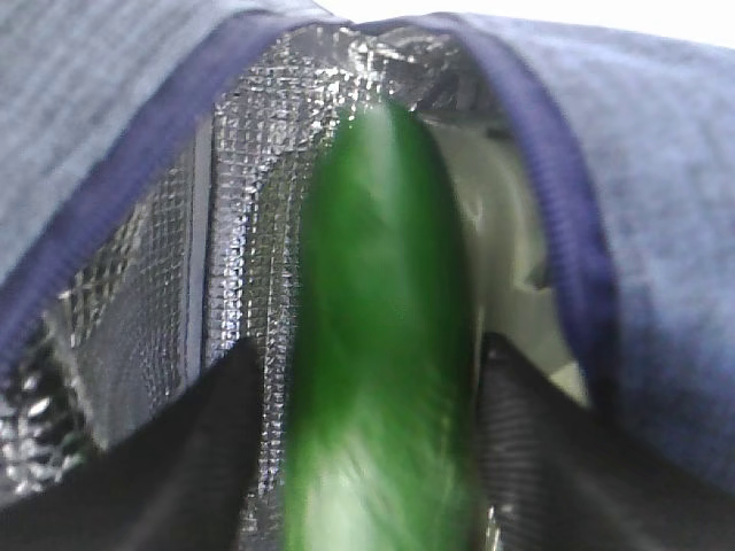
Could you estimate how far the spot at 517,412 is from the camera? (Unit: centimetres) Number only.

9.2

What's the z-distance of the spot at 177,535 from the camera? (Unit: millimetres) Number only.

72

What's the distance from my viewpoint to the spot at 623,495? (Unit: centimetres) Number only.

6.6

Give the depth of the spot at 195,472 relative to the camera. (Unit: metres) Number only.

0.079

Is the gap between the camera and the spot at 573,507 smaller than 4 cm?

no

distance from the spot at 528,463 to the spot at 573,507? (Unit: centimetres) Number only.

1.9

